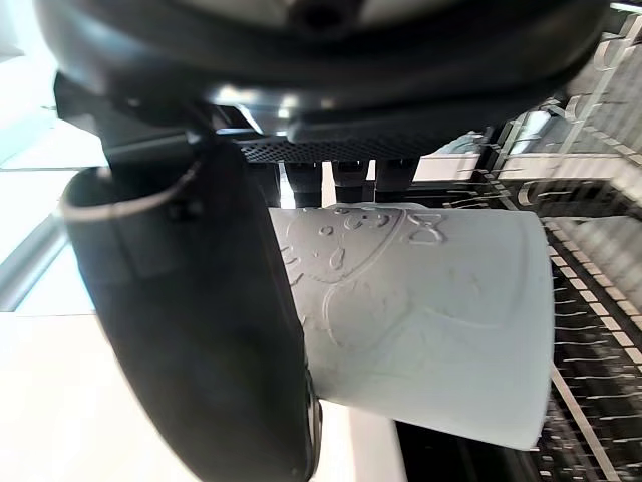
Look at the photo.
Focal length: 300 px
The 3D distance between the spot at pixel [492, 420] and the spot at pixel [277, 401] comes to 5.3cm.
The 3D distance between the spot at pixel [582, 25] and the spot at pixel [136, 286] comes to 8.1cm.
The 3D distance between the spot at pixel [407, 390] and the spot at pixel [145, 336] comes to 6.3cm.
